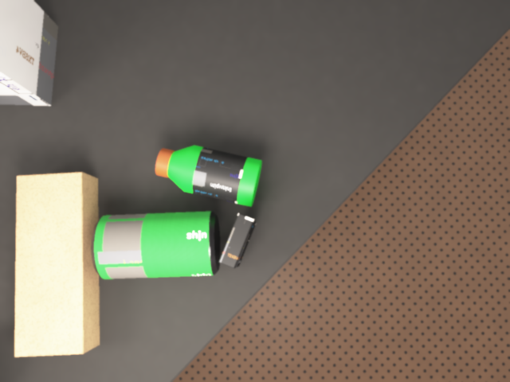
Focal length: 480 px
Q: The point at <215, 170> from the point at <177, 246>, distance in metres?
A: 0.09
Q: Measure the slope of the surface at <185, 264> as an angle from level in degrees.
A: 40
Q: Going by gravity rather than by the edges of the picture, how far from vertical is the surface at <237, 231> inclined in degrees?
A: 90
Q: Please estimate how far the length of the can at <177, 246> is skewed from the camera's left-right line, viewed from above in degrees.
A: 2
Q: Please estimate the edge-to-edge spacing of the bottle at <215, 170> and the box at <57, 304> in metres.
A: 0.07
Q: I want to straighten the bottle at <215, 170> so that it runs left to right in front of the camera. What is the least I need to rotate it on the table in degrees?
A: 13
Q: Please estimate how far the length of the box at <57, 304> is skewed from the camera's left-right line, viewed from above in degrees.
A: 87
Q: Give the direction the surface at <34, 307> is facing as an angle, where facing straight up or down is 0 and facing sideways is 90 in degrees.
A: 0
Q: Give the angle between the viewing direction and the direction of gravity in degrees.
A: 7
